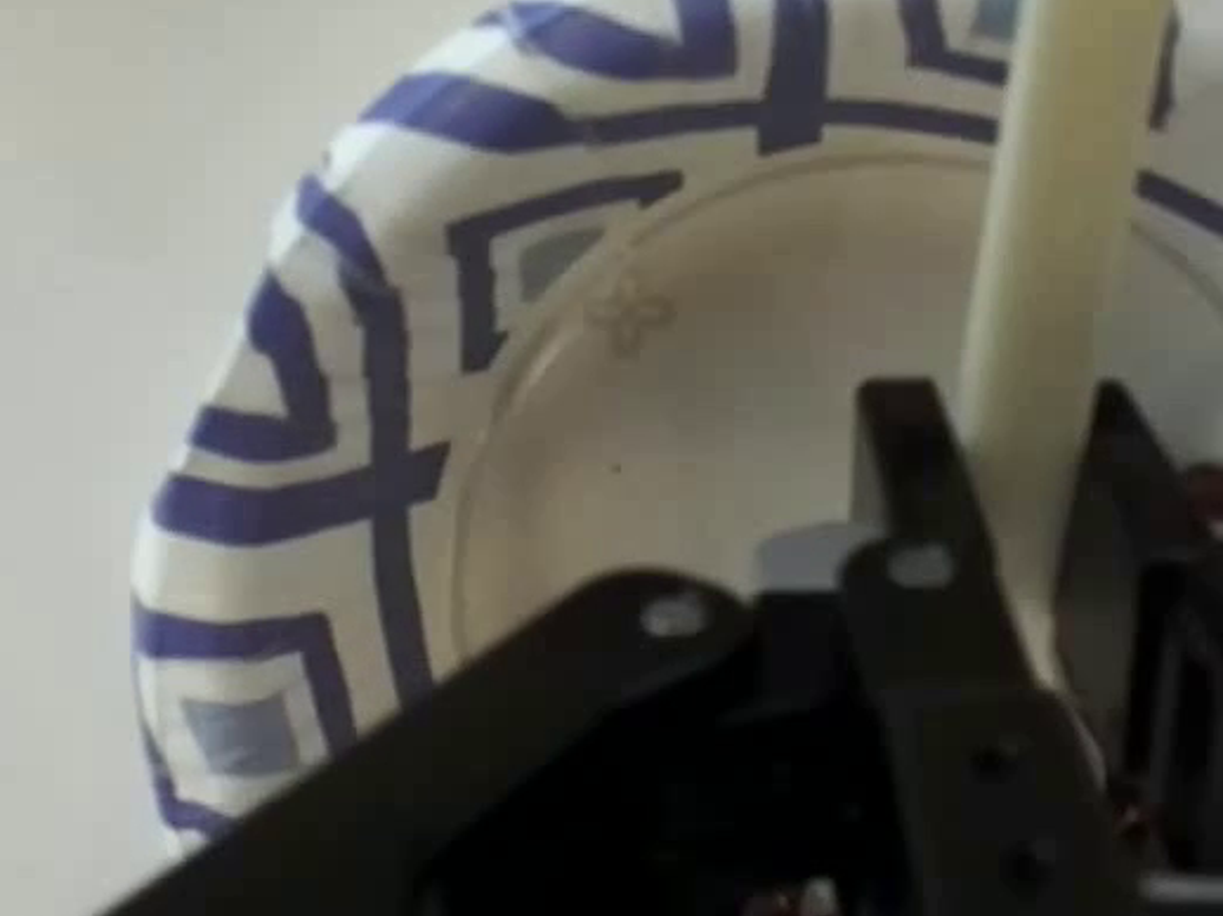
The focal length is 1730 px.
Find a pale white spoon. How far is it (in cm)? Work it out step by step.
Position in the image: (1087, 46)
Edge pixels: (990, 185), (1130, 210)
Size in pixels = √((1130 − 990)² + (210 − 185)²) = 142 px
Actual size ≈ 1.2 cm
Depth = focal length × actual size ÷ size in pixels = 1730 × 1.2 ÷ 142 = 14.6 cm
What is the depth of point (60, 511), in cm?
20.5
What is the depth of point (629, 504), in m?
0.20
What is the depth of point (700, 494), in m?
0.20
